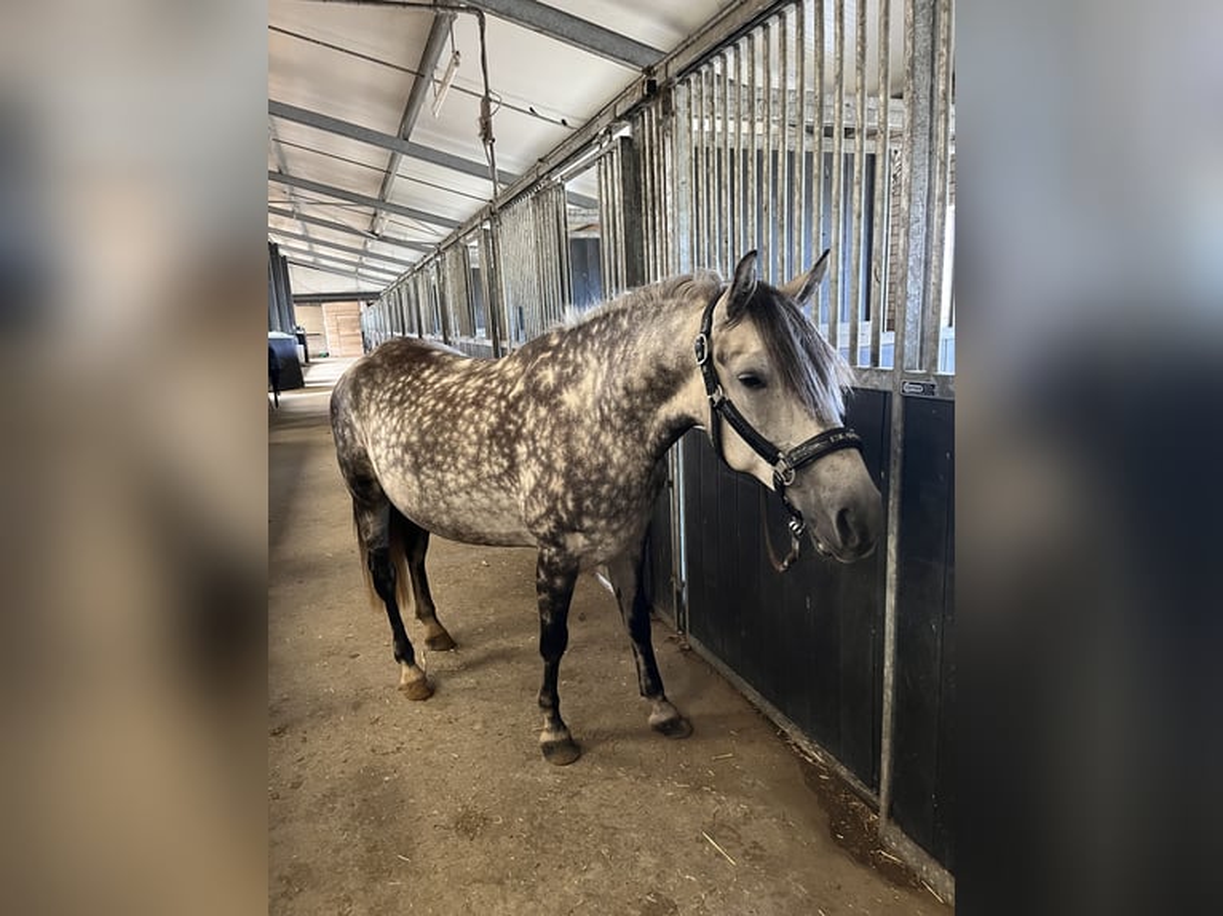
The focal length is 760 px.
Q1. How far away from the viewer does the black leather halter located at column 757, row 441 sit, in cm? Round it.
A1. 164 cm

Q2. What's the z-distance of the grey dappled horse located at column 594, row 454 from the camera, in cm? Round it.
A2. 198 cm

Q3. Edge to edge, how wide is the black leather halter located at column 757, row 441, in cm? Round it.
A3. 27 cm

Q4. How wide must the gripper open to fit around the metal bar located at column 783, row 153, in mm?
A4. 27 mm

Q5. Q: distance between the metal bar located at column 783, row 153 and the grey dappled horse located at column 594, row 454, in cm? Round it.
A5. 96 cm

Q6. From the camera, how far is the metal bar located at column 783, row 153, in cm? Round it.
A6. 206 cm

